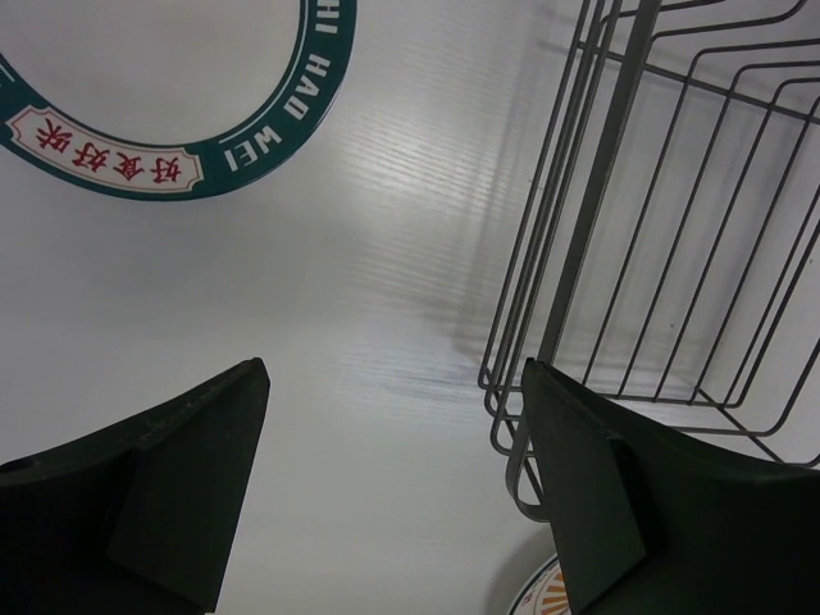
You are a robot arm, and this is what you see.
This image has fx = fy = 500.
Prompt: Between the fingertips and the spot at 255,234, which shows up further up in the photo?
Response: The spot at 255,234

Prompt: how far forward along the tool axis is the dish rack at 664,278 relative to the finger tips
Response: About 13.9 centimeters

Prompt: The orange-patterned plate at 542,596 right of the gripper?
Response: Yes

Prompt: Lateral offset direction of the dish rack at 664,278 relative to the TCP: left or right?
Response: Right

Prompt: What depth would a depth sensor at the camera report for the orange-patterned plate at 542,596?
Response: About 40.7 centimeters

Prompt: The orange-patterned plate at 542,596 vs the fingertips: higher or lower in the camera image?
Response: Lower

